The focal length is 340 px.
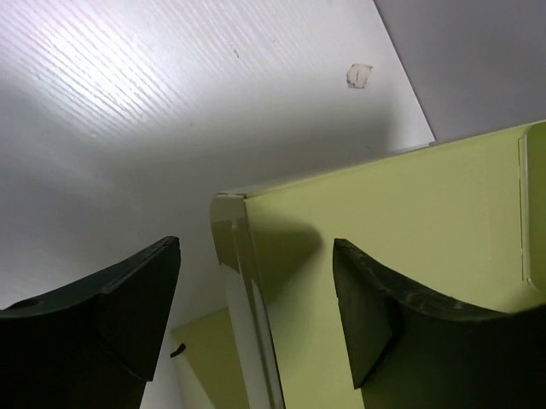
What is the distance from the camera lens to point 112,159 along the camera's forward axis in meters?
0.203

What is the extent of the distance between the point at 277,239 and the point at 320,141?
0.171 m

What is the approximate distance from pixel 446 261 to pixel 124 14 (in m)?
0.249

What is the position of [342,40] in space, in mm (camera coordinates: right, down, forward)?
(63, -138, 275)

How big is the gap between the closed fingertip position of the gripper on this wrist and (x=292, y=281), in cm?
2.4

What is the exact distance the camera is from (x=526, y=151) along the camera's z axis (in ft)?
0.841

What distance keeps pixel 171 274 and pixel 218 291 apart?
0.144 meters

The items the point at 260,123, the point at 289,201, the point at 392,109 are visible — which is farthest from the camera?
the point at 392,109

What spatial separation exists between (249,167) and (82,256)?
0.130 meters

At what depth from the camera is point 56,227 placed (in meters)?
0.196

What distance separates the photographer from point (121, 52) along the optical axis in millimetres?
190

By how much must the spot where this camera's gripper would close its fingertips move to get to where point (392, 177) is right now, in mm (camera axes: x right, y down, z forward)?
(73, -33, 31)

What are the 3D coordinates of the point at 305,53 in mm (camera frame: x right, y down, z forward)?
(31, -120, 259)

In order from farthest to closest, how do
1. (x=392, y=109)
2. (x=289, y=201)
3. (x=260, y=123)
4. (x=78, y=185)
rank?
1. (x=392, y=109)
2. (x=260, y=123)
3. (x=78, y=185)
4. (x=289, y=201)

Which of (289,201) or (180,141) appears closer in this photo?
(289,201)

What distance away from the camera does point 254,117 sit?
25.0cm

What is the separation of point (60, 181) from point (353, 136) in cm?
24.0

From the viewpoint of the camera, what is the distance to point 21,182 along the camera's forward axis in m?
0.181

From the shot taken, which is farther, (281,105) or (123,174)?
(281,105)

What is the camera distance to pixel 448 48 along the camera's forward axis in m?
0.280

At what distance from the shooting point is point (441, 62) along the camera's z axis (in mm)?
296

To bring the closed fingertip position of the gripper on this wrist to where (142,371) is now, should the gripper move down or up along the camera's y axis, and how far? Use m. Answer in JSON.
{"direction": "down", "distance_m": 0.036}

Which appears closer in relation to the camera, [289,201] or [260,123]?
[289,201]

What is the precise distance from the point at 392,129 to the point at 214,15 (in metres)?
0.212

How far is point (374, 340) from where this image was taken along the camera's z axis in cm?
9.1

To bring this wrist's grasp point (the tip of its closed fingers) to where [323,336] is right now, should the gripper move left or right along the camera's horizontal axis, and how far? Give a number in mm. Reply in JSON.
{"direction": "right", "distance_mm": 34}

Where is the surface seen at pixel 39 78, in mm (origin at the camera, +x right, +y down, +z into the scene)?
(-119, -67, 173)
